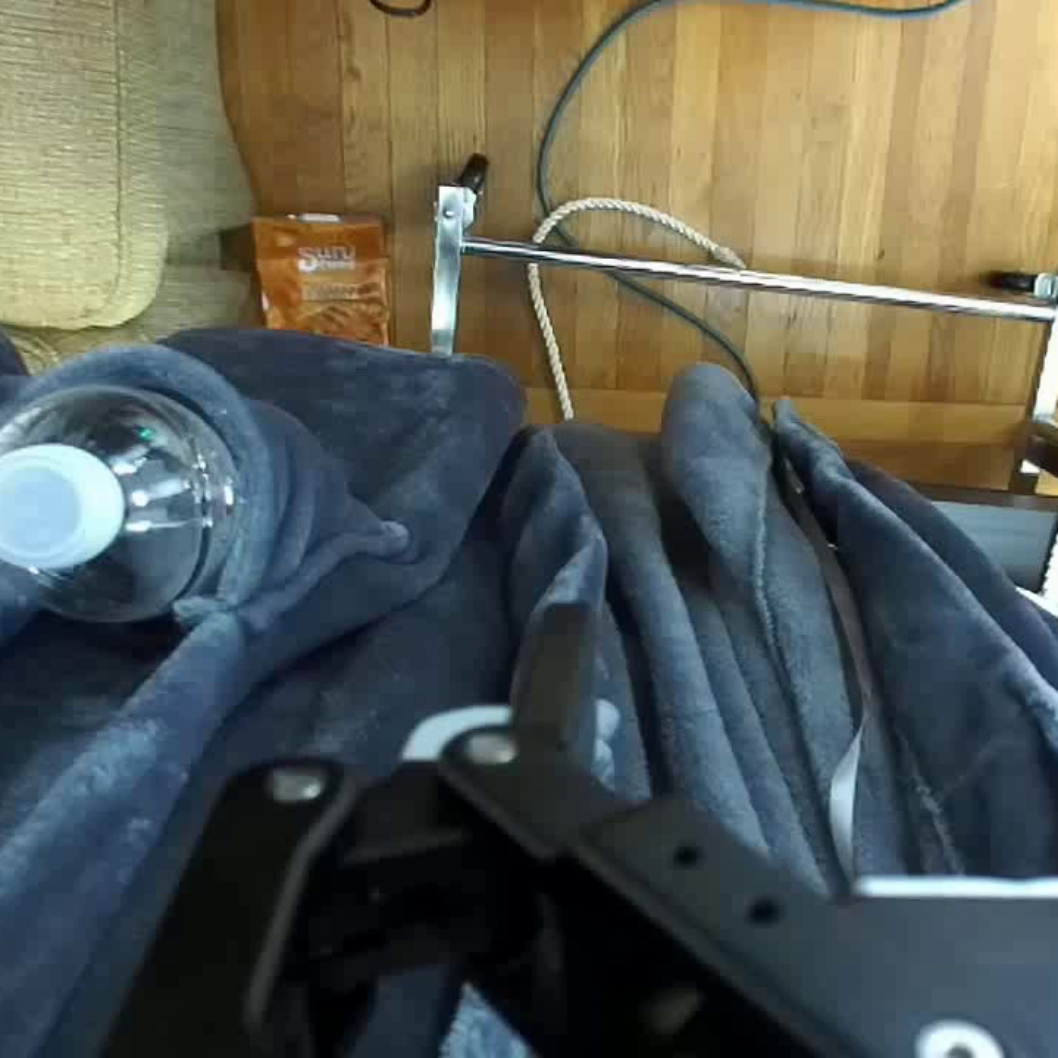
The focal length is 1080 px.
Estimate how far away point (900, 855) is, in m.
0.378
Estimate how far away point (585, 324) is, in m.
1.287
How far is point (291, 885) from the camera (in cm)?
9.3
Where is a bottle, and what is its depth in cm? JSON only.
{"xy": [99, 501], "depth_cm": 25.2}
